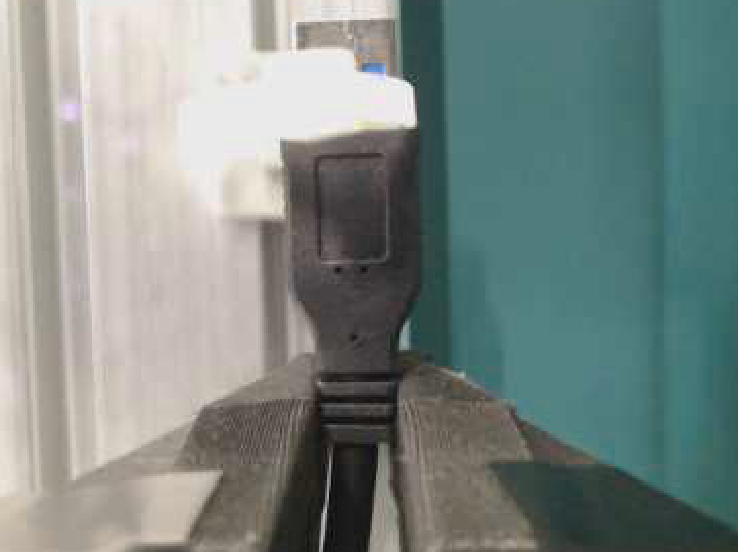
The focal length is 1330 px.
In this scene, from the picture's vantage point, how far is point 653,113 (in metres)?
0.208

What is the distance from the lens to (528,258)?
0.206 meters

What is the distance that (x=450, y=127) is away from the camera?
20.4cm

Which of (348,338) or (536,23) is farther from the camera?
(536,23)

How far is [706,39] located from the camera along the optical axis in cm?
20.8

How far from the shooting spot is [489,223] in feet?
0.673

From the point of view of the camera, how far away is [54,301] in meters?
0.184

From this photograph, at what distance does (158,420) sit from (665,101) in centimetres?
9.2

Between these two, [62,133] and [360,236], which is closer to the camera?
[360,236]

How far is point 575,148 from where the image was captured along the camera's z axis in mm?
206

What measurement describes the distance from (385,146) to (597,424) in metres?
0.085

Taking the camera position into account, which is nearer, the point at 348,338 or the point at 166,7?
the point at 348,338

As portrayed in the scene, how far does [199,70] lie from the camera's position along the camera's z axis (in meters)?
0.185

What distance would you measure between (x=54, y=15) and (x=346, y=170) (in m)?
0.064

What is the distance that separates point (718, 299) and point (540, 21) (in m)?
0.052

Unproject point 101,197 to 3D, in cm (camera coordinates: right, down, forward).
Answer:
(-3.7, -1.1, 18.5)

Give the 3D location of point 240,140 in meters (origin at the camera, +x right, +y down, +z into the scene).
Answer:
(-0.018, -0.019, 0.184)

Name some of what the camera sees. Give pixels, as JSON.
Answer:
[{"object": "cable", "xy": [350, 240]}, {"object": "white ring", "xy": [297, 117]}]
